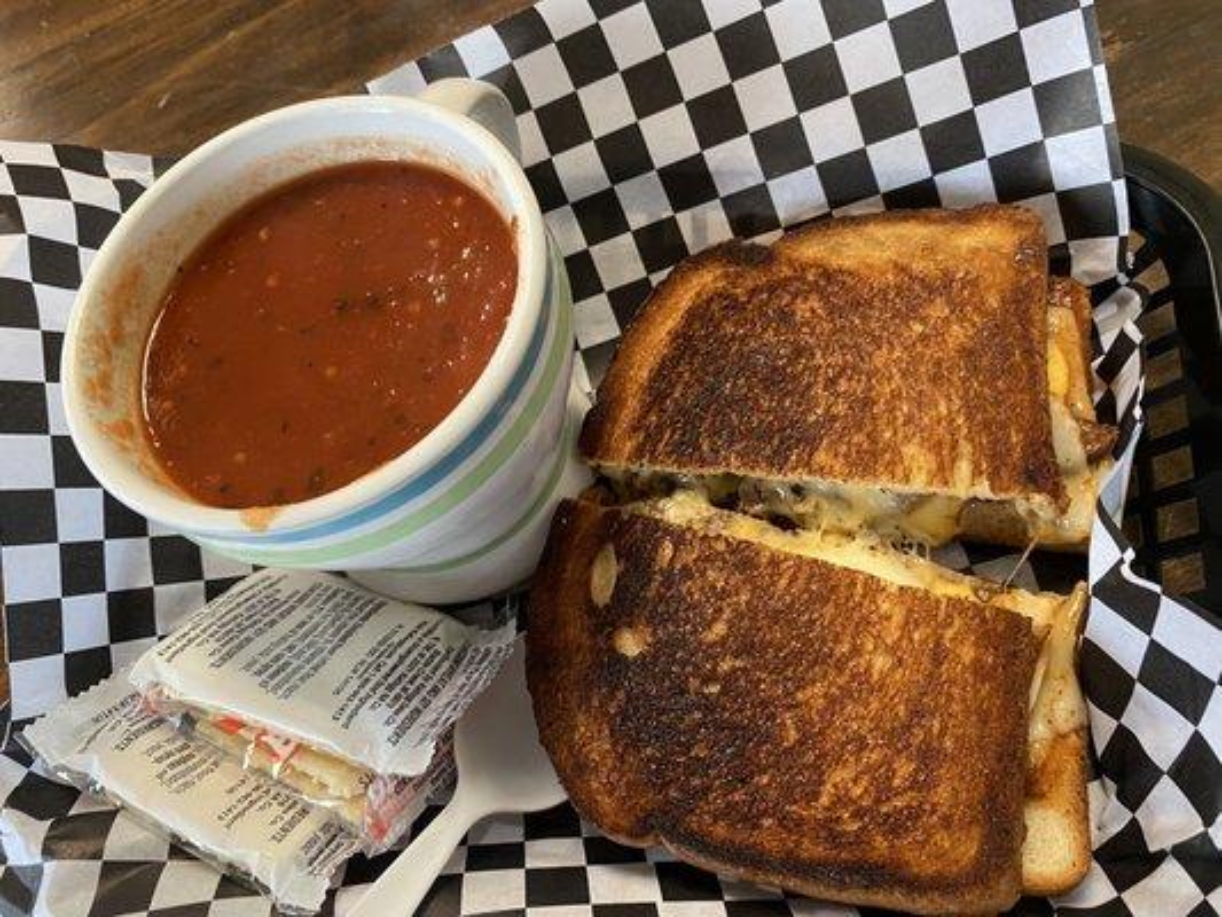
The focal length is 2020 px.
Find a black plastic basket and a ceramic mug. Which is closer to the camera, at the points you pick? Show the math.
Black plastic basket: pixel (1179, 379), depth ~ 51.0 cm
Ceramic mug: pixel (429, 484), depth ~ 42.3 cm
Compare the depths: 42.3 < 51.0
Closer to the camera: ceramic mug
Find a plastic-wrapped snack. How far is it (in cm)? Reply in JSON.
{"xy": [329, 691], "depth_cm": 48.8}
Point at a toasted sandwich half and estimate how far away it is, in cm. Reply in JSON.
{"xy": [865, 381], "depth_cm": 49.0}
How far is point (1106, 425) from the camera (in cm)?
50.0
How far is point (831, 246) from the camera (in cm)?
51.4
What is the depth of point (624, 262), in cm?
54.8
